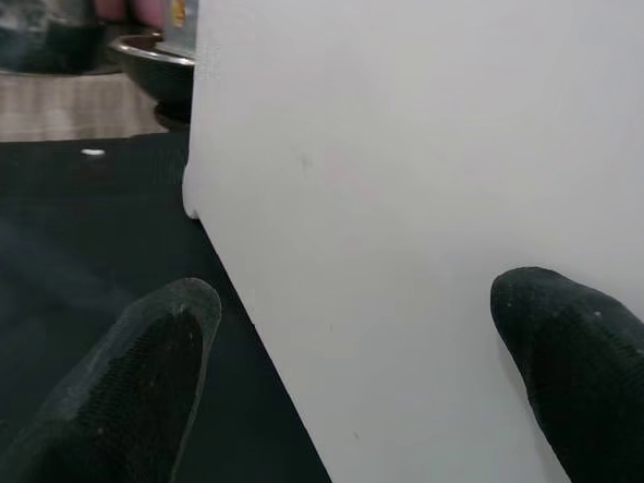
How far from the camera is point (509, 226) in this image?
0.11 metres

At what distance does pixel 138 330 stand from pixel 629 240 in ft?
0.32

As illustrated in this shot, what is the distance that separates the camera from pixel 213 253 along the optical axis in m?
0.40

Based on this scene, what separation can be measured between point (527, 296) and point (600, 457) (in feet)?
0.10

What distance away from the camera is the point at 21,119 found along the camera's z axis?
0.91 metres

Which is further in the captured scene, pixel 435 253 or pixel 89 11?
pixel 89 11

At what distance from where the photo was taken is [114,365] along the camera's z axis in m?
0.07

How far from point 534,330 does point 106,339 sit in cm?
7.6

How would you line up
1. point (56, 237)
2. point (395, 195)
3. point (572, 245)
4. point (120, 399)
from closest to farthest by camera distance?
point (120, 399) → point (572, 245) → point (395, 195) → point (56, 237)

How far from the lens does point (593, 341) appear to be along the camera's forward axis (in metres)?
0.07

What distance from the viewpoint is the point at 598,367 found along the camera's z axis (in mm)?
69

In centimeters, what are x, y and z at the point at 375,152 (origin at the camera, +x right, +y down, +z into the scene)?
(1.9, -3.2, 15.7)

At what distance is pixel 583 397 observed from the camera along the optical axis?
7.2 cm

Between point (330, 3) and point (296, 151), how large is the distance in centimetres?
6.4

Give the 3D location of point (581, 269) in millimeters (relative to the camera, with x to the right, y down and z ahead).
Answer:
(59, 6, 99)

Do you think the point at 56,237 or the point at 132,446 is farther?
the point at 56,237

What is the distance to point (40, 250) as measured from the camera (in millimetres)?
368
